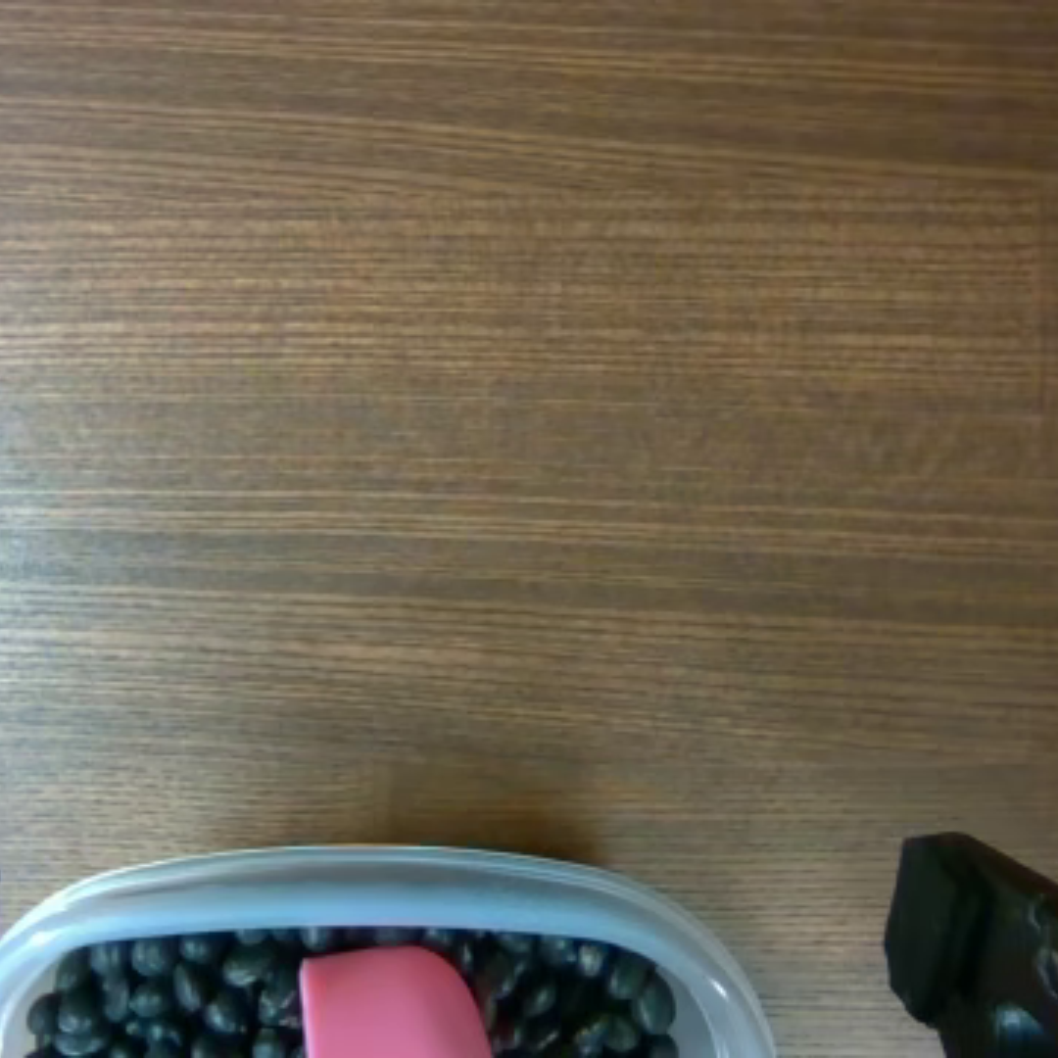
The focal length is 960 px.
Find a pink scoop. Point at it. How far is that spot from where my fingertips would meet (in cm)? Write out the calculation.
Where the fingertips would meet: at (455, 877), depth ~ 9.5 cm
Pink scoop: at (386, 994), depth ~ 18.7 cm
Forward = object depth - fingertip depth = 18.7 - 9.5 = 9.2 cm
Right of the fingertips ~ -1.4 cm
Down from the fingertips ~ 5.7 cm
Total distance = sqrt(forward**2 + right**2 + down**2) = sqrt(9.2**2 + (-1.4)**2 + 5.7**2) = 10.9 cm
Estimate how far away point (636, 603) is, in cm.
24.7
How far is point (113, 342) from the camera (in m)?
0.251
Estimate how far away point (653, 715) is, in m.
0.246
